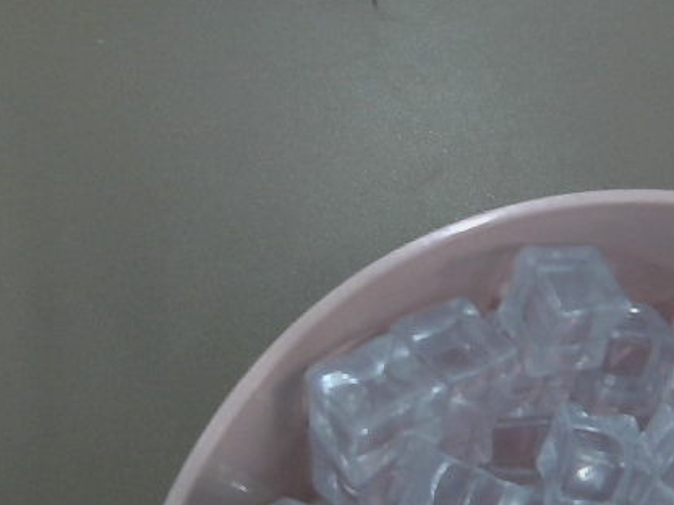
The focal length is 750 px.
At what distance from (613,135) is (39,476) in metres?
0.238

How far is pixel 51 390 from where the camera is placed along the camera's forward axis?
0.861 ft

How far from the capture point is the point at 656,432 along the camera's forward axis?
170 mm

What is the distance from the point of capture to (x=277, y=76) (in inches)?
12.28

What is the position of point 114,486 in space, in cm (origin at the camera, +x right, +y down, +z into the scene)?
(-7.1, 7.5, 24.6)

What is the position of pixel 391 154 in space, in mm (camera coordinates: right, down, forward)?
(21, -38, 290)

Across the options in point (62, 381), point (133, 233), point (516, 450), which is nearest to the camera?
point (516, 450)

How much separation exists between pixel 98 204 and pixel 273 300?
3.14 inches

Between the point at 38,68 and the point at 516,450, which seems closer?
the point at 516,450

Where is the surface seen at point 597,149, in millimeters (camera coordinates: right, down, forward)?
(100, -40, 282)

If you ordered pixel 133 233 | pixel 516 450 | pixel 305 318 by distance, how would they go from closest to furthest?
pixel 305 318 → pixel 516 450 → pixel 133 233

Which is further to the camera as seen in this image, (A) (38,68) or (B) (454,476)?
(A) (38,68)

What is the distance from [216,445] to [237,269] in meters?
0.135

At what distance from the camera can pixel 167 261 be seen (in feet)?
0.919

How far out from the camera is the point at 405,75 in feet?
1.005

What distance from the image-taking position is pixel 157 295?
27.4 cm

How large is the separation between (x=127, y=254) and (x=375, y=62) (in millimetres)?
125

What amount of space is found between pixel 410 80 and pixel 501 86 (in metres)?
0.037

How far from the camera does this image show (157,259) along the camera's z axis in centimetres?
28.1

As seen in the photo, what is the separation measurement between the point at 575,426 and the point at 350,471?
2.26 inches

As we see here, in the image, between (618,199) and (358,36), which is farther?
(358,36)

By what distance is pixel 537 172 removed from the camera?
28.1cm

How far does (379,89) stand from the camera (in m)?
0.304
